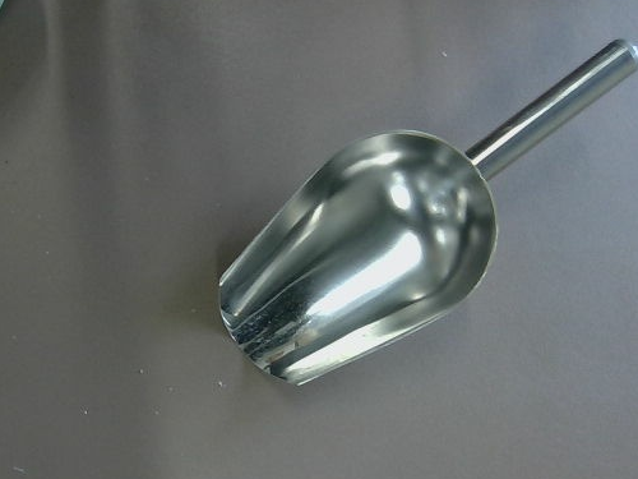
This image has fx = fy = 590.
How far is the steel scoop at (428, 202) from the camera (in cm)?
28.7
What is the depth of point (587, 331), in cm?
33.1
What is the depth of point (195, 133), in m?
0.329
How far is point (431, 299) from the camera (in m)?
0.300
